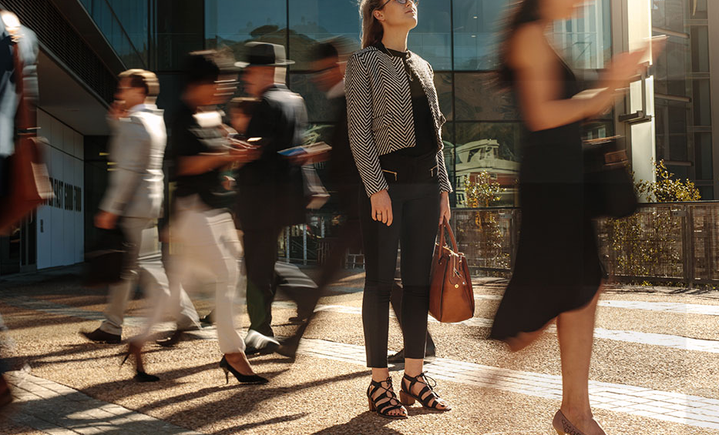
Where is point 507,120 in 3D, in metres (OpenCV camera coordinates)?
(3.56, -2.34, 20.94)

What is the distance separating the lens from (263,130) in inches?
217

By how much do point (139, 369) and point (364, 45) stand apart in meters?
2.22

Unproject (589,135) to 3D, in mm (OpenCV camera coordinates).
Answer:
(896, -322, 3403)

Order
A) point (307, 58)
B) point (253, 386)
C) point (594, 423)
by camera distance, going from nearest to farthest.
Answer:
point (594, 423) → point (253, 386) → point (307, 58)

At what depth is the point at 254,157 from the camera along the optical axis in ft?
18.0

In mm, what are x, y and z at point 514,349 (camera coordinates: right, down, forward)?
(576, 493, 3255)

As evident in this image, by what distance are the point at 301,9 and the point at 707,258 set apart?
12482 mm

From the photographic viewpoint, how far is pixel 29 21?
13.9 meters

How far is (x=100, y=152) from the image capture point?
28.0 metres

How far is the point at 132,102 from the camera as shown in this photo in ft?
18.0

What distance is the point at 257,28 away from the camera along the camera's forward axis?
21054 mm

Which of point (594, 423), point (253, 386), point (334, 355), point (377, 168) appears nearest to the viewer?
point (594, 423)

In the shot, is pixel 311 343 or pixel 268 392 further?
pixel 311 343

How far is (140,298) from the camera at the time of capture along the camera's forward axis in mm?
10907

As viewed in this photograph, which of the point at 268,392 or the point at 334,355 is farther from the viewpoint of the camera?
the point at 334,355

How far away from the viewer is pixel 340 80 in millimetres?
5552

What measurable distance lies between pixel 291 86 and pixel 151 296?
54.3ft

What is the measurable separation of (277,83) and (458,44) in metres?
16.1

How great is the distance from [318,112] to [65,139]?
25.5ft

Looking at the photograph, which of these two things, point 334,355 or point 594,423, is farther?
point 334,355

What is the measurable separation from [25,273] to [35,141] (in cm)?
1587

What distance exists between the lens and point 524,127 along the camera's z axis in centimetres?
335
